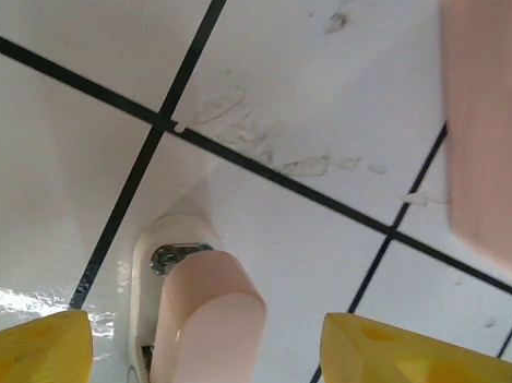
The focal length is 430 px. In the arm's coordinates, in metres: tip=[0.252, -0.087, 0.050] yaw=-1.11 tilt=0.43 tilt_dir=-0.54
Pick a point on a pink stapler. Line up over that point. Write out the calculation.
Pink stapler: at (200, 331)
Going straight down, the gripper lands at: (206, 332)
Offset right in the image ≈ -0.002 m
Offset up in the image ≈ 0.001 m
Image right, in the arm's axes = (cos(yaw), sin(yaw)) = (cos(-1.11), sin(-1.11)) = (0.445, -0.896)
Image up, in the arm's axes = (-sin(yaw), cos(yaw)) = (0.896, 0.445)
Move = offset right * image right + offset up * image up = -0.002 * (0.445, -0.896) + 0.001 * (0.896, 0.445) = (0.000, 0.002) m
Goal = tip + move = (0.252, -0.087) + (0.000, 0.002) = (0.252, -0.085) m
Distance to move = sqrt(0.000^2 + 0.002^2) = 0.002 m
Lined up before the move (within 0.02 m)? 0.002 < 0.02, so yes
